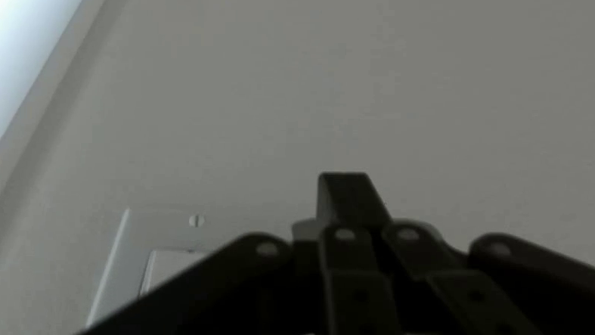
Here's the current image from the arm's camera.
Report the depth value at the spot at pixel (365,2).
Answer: 0.38m
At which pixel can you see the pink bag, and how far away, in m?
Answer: I don't see the pink bag anywhere in the frame.
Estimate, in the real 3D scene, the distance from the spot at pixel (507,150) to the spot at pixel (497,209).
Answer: 0.04m
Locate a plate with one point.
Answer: (159,229)
